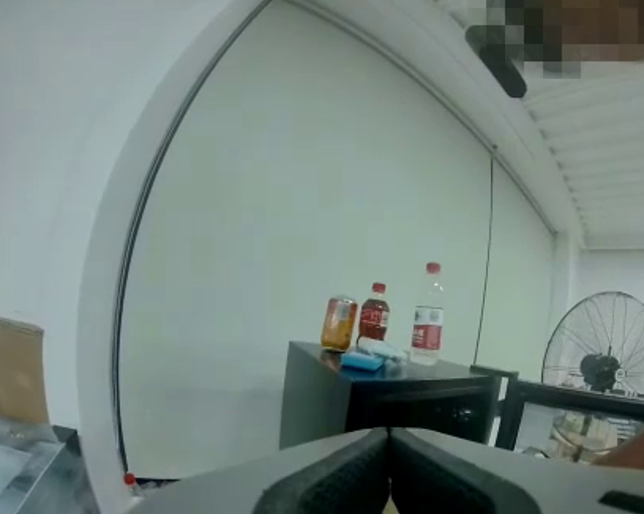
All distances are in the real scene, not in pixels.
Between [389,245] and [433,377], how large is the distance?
76.6 centimetres

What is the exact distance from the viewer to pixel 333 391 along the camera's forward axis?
28.9 centimetres

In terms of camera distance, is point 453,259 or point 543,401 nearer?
point 543,401

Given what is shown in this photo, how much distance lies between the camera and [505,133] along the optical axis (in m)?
1.422

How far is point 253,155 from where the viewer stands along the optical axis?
2.822 feet

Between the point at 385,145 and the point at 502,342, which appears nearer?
the point at 385,145

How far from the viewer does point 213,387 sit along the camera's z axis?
0.710 meters

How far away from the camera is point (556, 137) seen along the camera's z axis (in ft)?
4.740

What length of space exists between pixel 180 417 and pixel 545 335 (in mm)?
3232

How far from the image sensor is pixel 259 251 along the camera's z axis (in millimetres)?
828

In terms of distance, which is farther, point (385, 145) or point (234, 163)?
point (385, 145)

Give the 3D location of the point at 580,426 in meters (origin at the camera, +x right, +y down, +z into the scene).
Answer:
(0.468, 0.302, 0.197)

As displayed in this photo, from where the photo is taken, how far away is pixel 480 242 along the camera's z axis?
52.43 inches

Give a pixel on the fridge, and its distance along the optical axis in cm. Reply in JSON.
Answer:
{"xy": [393, 401], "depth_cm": 26.8}

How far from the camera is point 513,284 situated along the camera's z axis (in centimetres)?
150.2

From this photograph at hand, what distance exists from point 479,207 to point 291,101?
1258 millimetres

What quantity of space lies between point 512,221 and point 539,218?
0.844 metres

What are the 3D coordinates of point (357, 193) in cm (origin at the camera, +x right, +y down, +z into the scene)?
(13.9, -26.8, 99.8)
